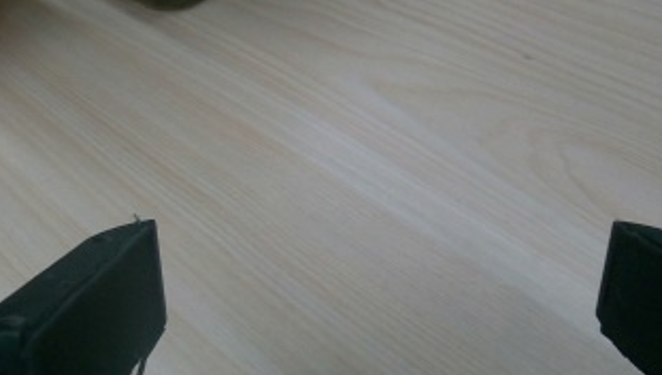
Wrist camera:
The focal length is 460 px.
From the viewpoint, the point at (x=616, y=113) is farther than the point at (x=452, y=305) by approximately 3.9 centimetres.
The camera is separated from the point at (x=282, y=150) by 20.9 centimetres.
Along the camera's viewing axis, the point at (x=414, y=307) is 16.6 centimetres out.
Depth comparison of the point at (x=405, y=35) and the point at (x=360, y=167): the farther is the point at (x=405, y=35).
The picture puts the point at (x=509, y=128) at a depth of 20.4 centimetres.
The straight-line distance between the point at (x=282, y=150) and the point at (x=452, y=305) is 9.9 centimetres.
